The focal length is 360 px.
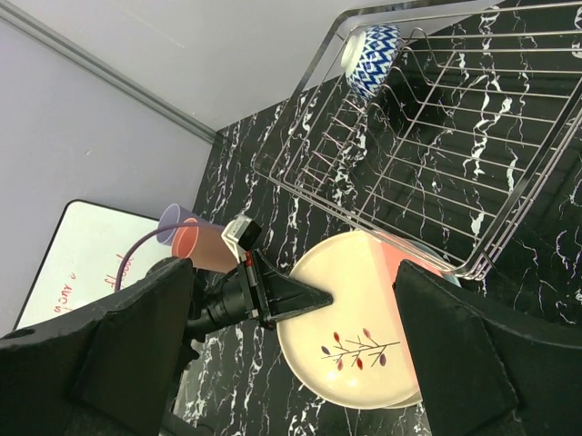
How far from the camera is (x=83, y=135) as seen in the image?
0.798 m

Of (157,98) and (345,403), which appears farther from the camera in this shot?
(157,98)

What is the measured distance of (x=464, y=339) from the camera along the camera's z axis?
8.7 cm

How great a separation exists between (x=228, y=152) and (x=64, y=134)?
0.368m

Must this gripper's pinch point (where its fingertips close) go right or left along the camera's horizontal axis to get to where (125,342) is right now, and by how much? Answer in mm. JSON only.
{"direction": "left", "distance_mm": 42}

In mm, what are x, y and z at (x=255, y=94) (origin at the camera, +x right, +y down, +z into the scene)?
(-92, -299, 830)

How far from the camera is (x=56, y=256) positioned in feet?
2.395

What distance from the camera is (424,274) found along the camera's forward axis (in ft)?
0.394

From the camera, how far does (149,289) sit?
10.9 cm

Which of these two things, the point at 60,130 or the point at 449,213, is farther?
the point at 60,130

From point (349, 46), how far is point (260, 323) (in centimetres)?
42.8

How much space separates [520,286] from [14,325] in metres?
0.859

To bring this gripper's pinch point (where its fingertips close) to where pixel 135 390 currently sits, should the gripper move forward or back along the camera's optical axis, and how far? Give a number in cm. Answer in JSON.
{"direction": "back", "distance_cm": 5.2}

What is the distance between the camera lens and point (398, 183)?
52.2 centimetres

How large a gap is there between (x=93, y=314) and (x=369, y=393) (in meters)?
0.376

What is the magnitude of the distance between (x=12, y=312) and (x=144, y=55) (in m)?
0.593

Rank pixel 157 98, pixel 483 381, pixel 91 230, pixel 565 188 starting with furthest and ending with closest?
pixel 157 98 → pixel 91 230 → pixel 565 188 → pixel 483 381

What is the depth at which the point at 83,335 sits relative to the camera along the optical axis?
0.247 feet

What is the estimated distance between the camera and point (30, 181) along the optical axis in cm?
72.5

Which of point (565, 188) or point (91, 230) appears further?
point (91, 230)

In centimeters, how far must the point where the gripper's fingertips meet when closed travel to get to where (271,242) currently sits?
52.8

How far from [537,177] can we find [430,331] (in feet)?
1.227

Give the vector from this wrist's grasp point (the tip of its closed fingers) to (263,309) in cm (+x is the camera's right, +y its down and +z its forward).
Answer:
(-3.7, 8.9, 29.0)

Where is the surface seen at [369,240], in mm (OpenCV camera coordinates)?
(97, 24, 459)

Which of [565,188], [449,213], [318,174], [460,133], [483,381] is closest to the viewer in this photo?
[483,381]

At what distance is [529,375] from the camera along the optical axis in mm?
63

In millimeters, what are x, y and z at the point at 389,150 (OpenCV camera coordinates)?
(149, -112, 557)
